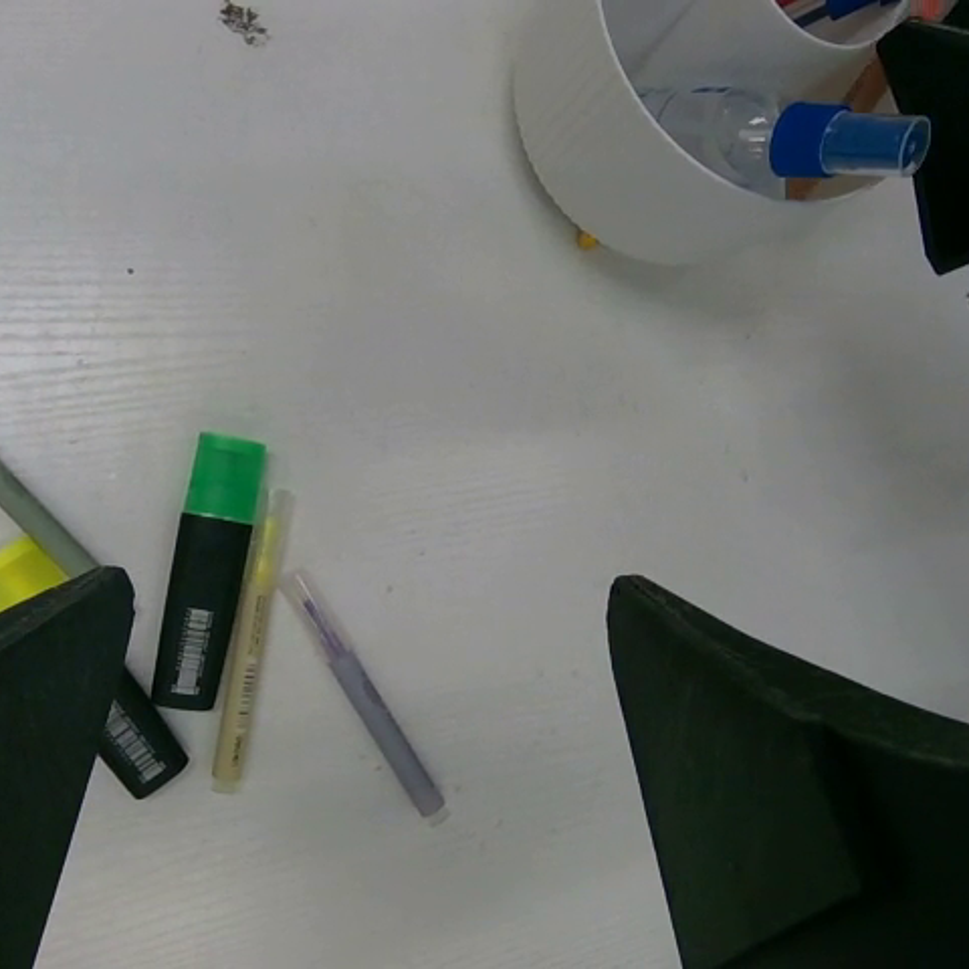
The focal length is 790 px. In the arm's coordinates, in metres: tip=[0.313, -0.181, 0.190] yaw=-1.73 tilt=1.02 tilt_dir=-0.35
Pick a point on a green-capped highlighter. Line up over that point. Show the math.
Green-capped highlighter: pixel (217, 570)
Spot straight below the gripper: (257, 583)
Gap right in the picture ~ -0.016 m
Gap up in the picture ~ 0.005 m
Picture right, in the arm's axes = (cos(yaw), sin(yaw)) = (cos(-1.73), sin(-1.73)) = (-0.159, -0.987)
Picture up, in the arm's axes = (-sin(yaw), cos(yaw)) = (0.987, -0.159)
Move = gap right * picture right + gap up * picture up = -0.016 * (-0.159, -0.987) + 0.005 * (0.987, -0.159) = (0.007, 0.015) m
Target = tip + move = (0.313, -0.181) + (0.007, 0.015) = (0.320, -0.166) m
Distance to move = sqrt(0.007**2 + 0.015**2) = 0.017 m
Lined up to begin with (within 0.02 m)? 0.017 < 0.02, so yes
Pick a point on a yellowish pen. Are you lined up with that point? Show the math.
Yellowish pen: pixel (247, 657)
Spot straight below the gripper: (257, 583)
Gap right in the picture ~ -0.004 m
Gap up in the picture ~ -0.028 m
Picture right, in the arm's axes = (cos(yaw), sin(yaw)) = (cos(-1.73), sin(-1.73)) = (-0.159, -0.987)
Picture up, in the arm's axes = (-sin(yaw), cos(yaw)) = (0.987, -0.159)
Move = gap right * picture right + gap up * picture up = -0.004 * (-0.159, -0.987) + (-0.028) * (0.987, -0.159) = (-0.027, 0.008) m
Target = tip + move = (0.313, -0.181) + (-0.027, 0.008) = (0.286, -0.173) m
Distance to move = sqrt((-0.027)**2 + 0.008**2) = 0.028 m
Lined up (within 0.02 m)? 0.028 >= 0.02, so no
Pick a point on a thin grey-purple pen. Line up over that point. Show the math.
Thin grey-purple pen: pixel (362, 697)
Spot straight below the gripper: (257, 583)
Gap right in the picture ~ 0.043 m
Gap up in the picture ~ -0.046 m
Picture right, in the arm's axes = (cos(yaw), sin(yaw)) = (cos(-1.73), sin(-1.73)) = (-0.159, -0.987)
Picture up, in the arm's axes = (-sin(yaw), cos(yaw)) = (0.987, -0.159)
Move = gap right * picture right + gap up * picture up = 0.043 * (-0.159, -0.987) + (-0.046) * (0.987, -0.159) = (-0.052, -0.035) m
Target = tip + move = (0.313, -0.181) + (-0.052, -0.035) = (0.261, -0.216) m
Distance to move = sqrt((-0.052)**2 + (-0.035)**2) = 0.063 m
Lined up to begin with (within 0.02 m)? 0.063 >= 0.02, so no
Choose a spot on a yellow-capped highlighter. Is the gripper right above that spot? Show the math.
Yellow-capped highlighter: pixel (15, 572)
Spot straight below the gripper: (257, 583)
Gap right in the picture ~ -0.087 m
Gap up in the picture ~ 0.003 m
Picture right, in the arm's axes = (cos(yaw), sin(yaw)) = (cos(-1.73), sin(-1.73)) = (-0.159, -0.987)
Picture up, in the arm's axes = (-sin(yaw), cos(yaw)) = (0.987, -0.159)
Move = gap right * picture right + gap up * picture up = -0.087 * (-0.159, -0.987) + 0.003 * (0.987, -0.159) = (0.017, 0.085) m
Target = tip + move = (0.313, -0.181) + (0.017, 0.085) = (0.330, -0.096) m
Distance to move = sqrt(0.017**2 + 0.085**2) = 0.087 m
Lined up (within 0.02 m)? 0.087 >= 0.02, so no
